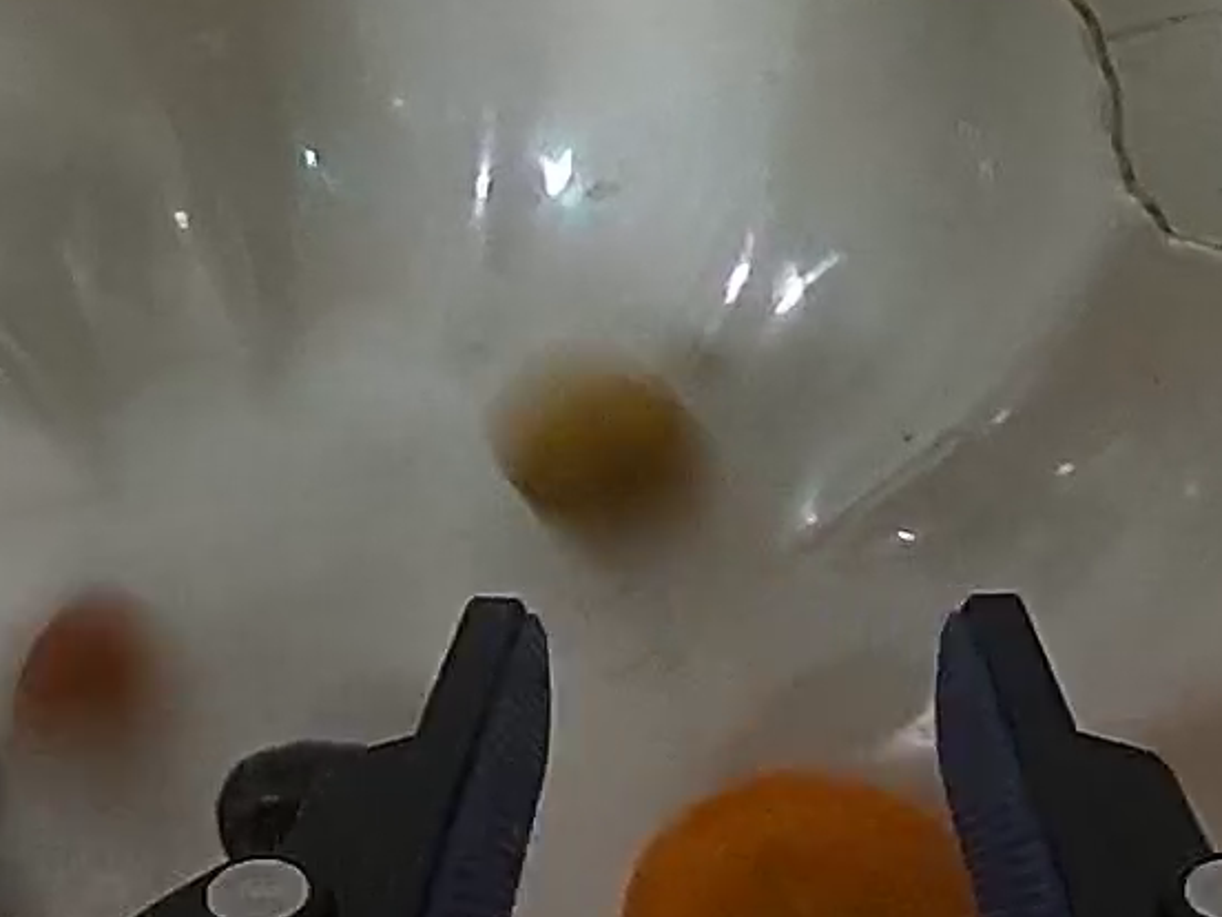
Compared with the spot now at the image centre, does the blurred red fruit at pixel (87, 663) slip out of the picture earlier or later when the camera turns left? Answer: later
From the camera's view, which way should the blurred brown-yellow fruit at pixel (596, 441) be slid if it is meant to get closer to the blurred red fruit at pixel (87, 663) sideways: left or right? Answer: left
Measuring distance in pixels from the image's bottom edge, which of the blurred brown-yellow fruit at pixel (596, 441) or the blurred red fruit at pixel (87, 663) is farther? Answer: the blurred brown-yellow fruit
